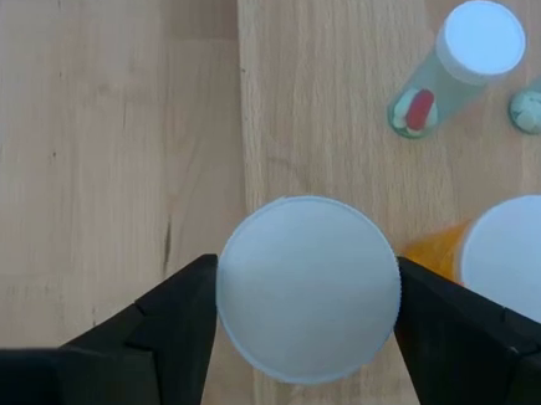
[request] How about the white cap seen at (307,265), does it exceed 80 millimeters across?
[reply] Nope.
